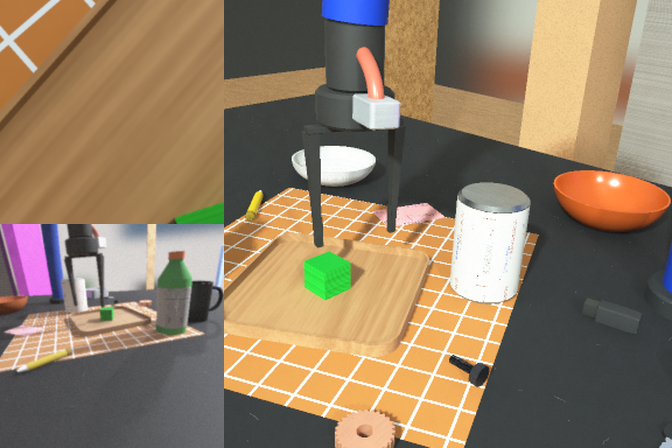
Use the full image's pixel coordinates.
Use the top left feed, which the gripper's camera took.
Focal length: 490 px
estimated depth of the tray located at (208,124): 17.7 centimeters.
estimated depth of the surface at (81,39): 18.0 centimeters.
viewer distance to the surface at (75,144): 18.0 centimeters.
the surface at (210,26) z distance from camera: 17.9 centimeters.
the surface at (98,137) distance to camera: 17.9 centimeters.
